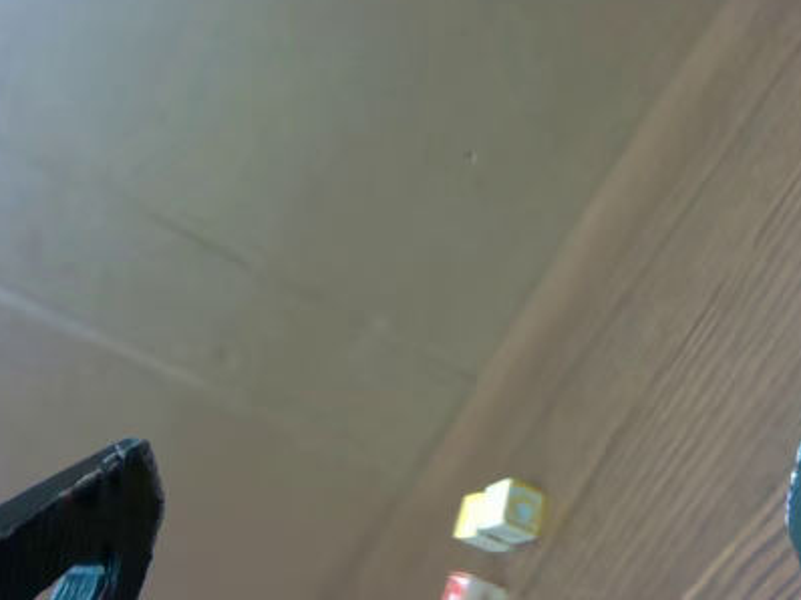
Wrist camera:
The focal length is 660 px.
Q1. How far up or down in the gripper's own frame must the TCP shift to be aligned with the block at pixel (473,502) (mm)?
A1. Move the gripper 293mm down.

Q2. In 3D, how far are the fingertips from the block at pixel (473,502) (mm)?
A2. My estimate: 398mm.

